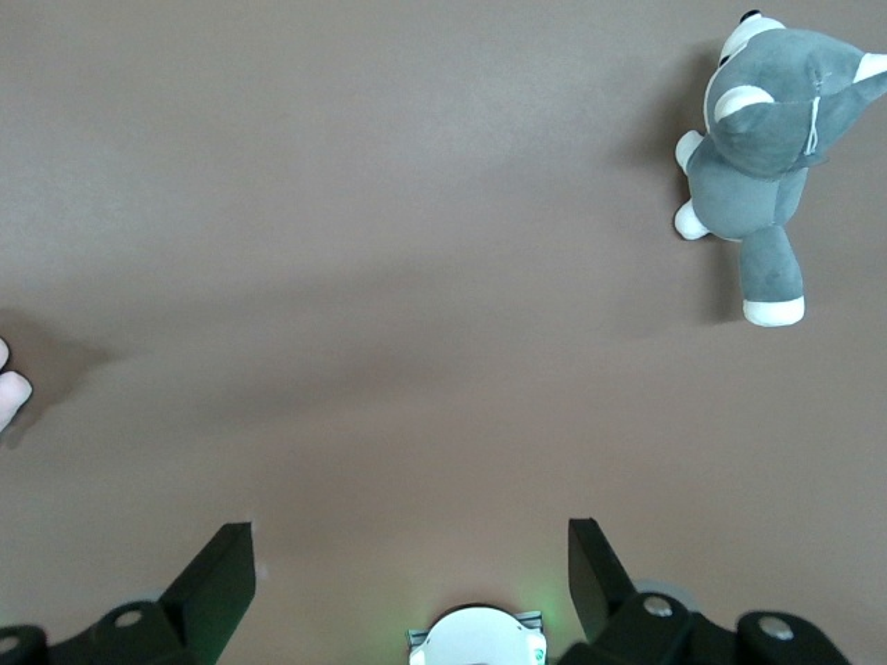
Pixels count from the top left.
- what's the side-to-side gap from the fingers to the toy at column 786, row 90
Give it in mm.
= right 274
